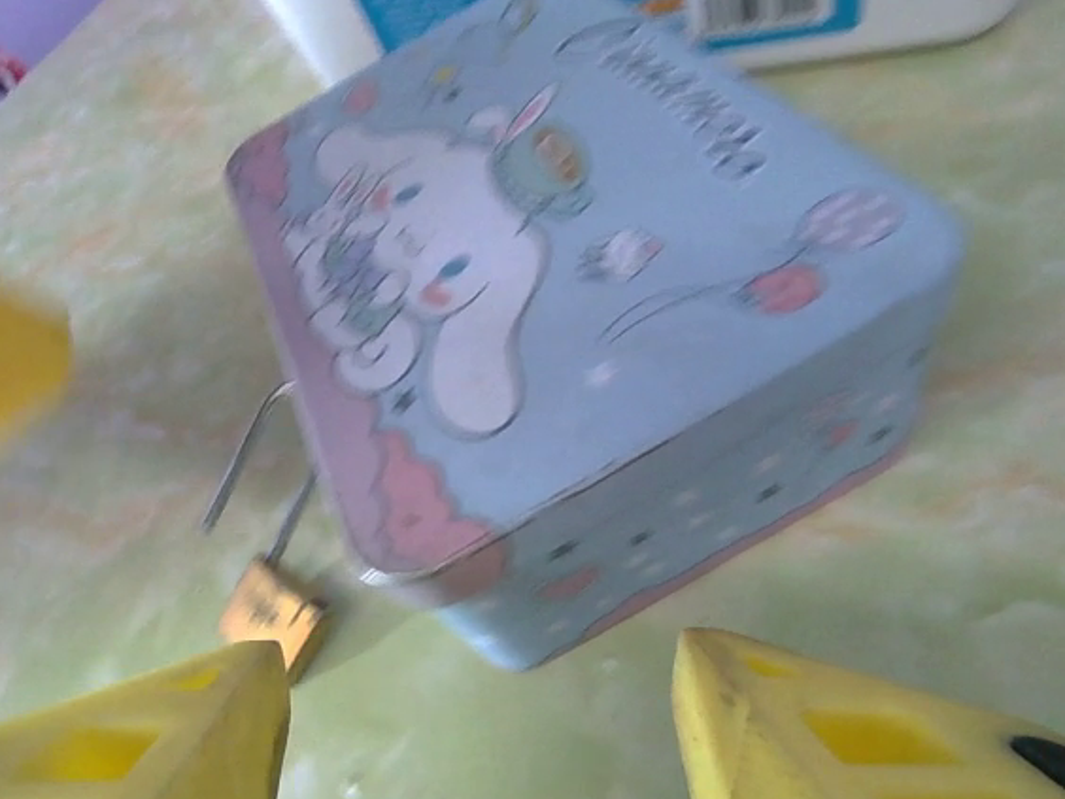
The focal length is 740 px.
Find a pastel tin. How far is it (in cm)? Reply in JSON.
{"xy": [605, 314], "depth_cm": 15.0}
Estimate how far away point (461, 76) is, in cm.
21.8
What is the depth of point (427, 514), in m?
0.138
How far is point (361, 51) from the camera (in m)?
0.315
